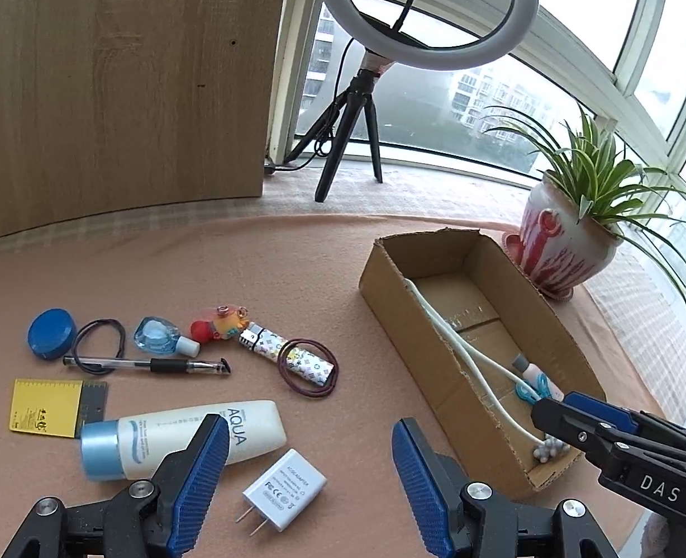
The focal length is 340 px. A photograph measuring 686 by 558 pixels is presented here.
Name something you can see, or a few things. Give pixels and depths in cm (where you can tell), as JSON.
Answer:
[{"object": "patterned tube", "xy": [293, 356], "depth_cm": 27.0}, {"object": "ring light tripod", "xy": [354, 117]}, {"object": "white charger plug", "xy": [284, 490], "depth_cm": 18.3}, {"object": "yellow card", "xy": [45, 408], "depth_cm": 18.0}, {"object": "wooden board", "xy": [86, 89], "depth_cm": 26.4}, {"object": "pen", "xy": [147, 366], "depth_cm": 23.1}]

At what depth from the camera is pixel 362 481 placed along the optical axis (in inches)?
8.67

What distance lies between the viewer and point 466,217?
1.863 feet

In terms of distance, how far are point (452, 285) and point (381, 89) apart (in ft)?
1.26

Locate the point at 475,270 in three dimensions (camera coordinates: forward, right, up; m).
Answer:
(0.413, 0.166, 0.014)

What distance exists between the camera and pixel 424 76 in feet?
1.82

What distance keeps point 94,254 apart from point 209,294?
15.2 cm

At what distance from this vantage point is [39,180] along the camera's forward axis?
28.7cm

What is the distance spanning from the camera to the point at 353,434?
0.25 m

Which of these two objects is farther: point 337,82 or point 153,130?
point 337,82

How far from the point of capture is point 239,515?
0.18 meters

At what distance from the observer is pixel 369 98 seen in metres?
0.44

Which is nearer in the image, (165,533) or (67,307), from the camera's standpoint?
(165,533)

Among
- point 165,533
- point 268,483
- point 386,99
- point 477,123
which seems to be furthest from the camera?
point 477,123

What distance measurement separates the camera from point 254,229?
0.39 metres

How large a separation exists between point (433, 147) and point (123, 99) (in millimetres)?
584

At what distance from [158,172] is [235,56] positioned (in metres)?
0.17

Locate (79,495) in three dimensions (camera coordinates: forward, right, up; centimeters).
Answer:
(14.9, -18.2, -14.3)
